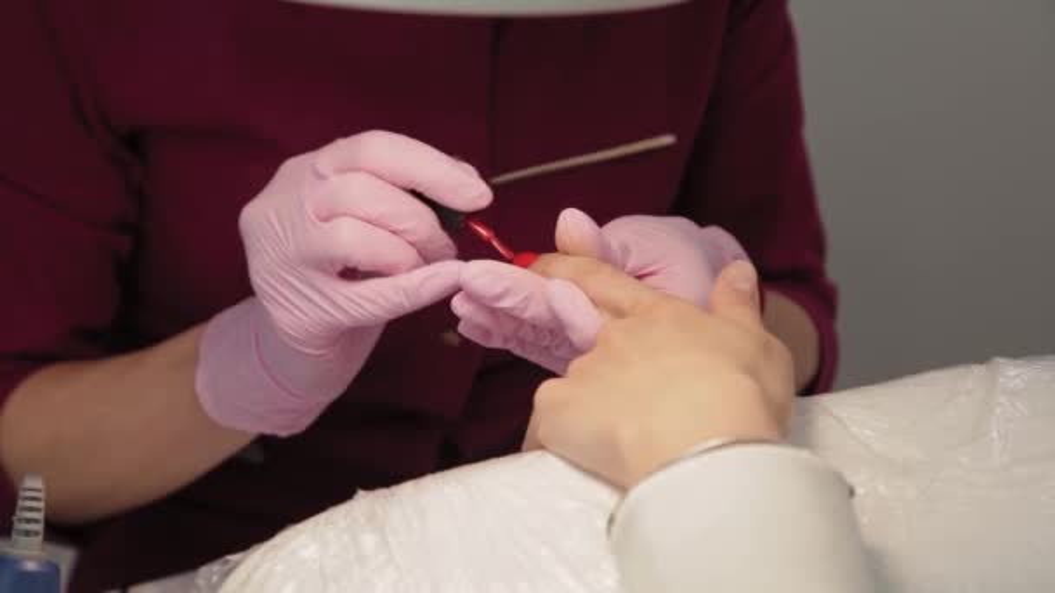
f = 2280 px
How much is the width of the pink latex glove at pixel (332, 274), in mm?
87 mm wide.
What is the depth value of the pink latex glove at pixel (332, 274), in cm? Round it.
The camera is 108 cm from the pink latex glove at pixel (332, 274).
